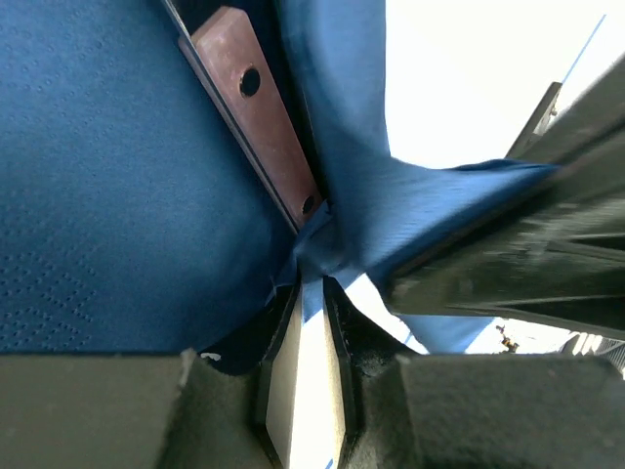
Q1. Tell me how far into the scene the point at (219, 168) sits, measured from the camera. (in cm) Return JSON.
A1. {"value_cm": 9.6}

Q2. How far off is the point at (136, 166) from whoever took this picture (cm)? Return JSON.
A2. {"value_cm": 7.7}

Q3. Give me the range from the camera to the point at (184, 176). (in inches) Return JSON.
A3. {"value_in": 3.5}

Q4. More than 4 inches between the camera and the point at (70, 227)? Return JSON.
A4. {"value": false}

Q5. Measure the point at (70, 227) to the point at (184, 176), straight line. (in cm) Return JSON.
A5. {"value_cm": 2.6}

